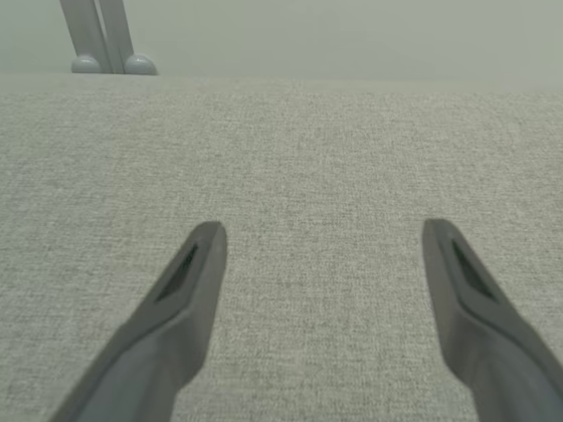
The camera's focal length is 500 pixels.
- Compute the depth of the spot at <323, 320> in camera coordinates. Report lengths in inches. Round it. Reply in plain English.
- The camera is 7 in from the spot at <323, 320>.
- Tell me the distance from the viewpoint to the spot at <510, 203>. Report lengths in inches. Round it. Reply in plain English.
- 9 in from the camera.
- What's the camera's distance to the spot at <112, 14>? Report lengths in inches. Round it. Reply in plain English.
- Around 24 in.
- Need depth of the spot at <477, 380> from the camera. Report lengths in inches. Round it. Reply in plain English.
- Depth: 3 in.
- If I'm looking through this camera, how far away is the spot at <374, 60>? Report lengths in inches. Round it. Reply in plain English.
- It's 25 in away.
